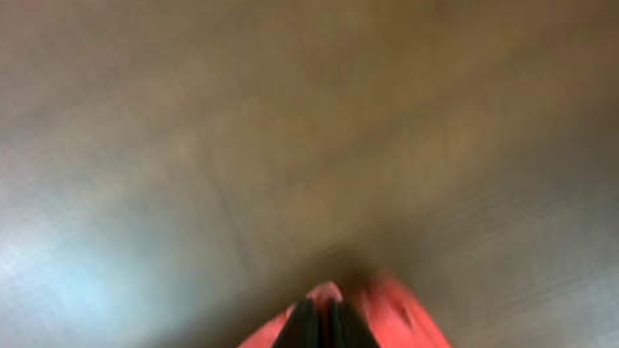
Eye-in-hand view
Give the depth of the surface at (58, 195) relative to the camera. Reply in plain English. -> From the lens, the surface at (58, 195) is about 271 mm away.
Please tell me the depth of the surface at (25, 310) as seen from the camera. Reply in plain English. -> The surface at (25, 310) lies at roughly 274 mm from the camera.
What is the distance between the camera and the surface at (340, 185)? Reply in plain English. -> Relative to the camera, the surface at (340, 185) sits at a depth of 248 mm.
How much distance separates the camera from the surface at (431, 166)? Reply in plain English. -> The surface at (431, 166) is at a depth of 241 mm.
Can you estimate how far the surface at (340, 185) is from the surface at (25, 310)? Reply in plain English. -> Straight-line distance, the surface at (25, 310) to the surface at (340, 185): 211 mm.
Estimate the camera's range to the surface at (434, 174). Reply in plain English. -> The estimated depth of the surface at (434, 174) from the camera is 241 mm.
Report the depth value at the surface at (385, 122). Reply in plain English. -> Along the camera's viewing axis, the surface at (385, 122) is 244 mm out.
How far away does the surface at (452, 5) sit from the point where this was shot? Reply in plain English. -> The distance from the camera to the surface at (452, 5) is 238 mm.
